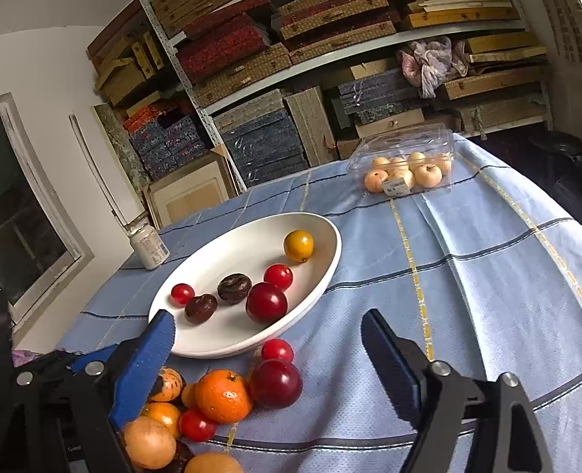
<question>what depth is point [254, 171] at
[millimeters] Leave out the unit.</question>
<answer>1465</answer>
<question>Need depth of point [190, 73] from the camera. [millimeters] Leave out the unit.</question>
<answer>1102</answer>
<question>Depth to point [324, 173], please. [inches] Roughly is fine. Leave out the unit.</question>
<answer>23</answer>
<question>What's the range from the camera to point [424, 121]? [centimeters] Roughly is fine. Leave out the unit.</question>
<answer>111</answer>
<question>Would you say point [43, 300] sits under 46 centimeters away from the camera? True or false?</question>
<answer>false</answer>
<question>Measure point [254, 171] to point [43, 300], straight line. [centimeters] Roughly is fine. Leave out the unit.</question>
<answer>135</answer>
